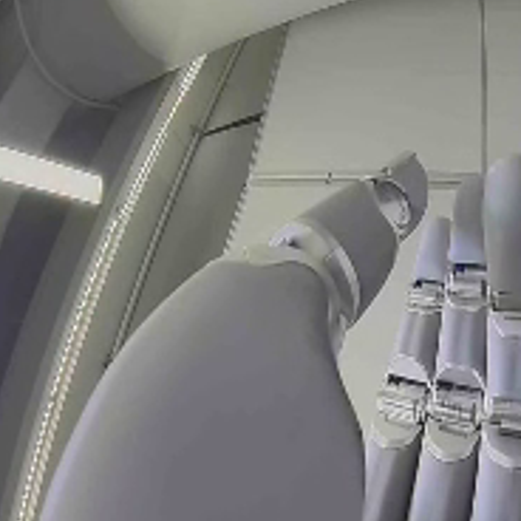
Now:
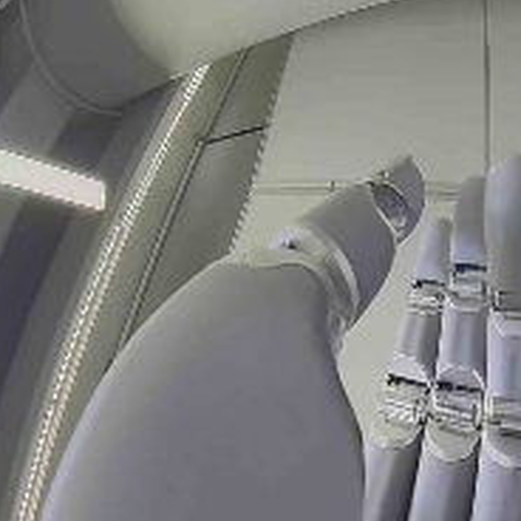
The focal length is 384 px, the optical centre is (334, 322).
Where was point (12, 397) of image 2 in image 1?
[11, 393]
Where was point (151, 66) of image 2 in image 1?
[147, 59]
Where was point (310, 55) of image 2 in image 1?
[307, 44]
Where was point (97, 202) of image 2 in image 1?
[94, 196]
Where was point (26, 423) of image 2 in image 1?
[26, 418]
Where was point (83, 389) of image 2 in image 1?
[83, 383]
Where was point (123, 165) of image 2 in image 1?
[119, 159]
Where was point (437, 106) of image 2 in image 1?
[434, 95]
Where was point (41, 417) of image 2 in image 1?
[40, 410]
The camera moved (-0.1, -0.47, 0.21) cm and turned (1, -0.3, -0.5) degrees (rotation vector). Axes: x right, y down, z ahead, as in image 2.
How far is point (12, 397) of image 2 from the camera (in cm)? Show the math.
In image 1: (11, 393)
Lens distortion: too large to triangulate
Depth by eye ≈ 130.1 cm
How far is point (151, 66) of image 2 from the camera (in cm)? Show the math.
In image 1: (147, 59)
Lens distortion: too large to triangulate
Depth by eye ≈ 155.5 cm
